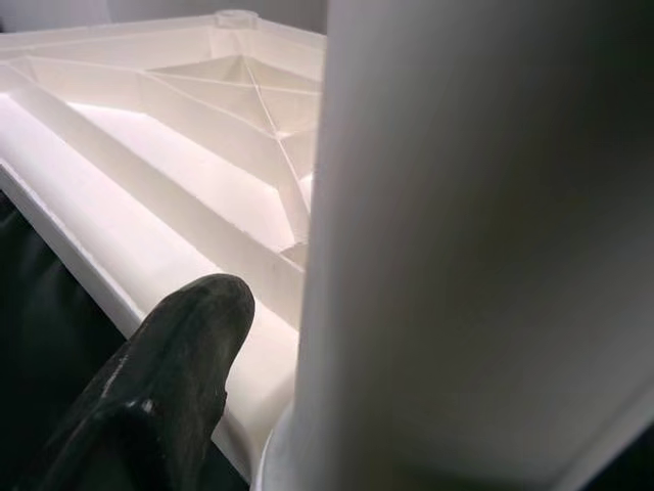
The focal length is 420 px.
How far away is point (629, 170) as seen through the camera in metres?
0.102

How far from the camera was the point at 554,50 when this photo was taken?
8.8cm

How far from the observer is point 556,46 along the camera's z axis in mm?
87

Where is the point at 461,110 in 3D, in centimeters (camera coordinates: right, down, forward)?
(2.9, -2.8, 9.0)

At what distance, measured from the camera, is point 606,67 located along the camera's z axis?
95 mm

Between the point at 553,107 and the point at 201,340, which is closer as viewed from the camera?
the point at 201,340

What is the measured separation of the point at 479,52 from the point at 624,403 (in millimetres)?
106

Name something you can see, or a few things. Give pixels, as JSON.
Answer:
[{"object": "leg", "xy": [480, 257]}]

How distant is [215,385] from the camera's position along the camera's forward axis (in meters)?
0.075

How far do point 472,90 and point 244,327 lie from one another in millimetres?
73

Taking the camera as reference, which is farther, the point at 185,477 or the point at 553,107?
the point at 553,107

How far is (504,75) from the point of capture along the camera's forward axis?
88 mm

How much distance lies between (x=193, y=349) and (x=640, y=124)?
102 mm

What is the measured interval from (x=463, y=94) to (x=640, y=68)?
0.037 meters

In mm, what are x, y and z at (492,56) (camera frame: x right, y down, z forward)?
(35, -39, 86)

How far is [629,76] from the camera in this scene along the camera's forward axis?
0.301 ft

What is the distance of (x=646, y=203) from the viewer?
10.4 centimetres
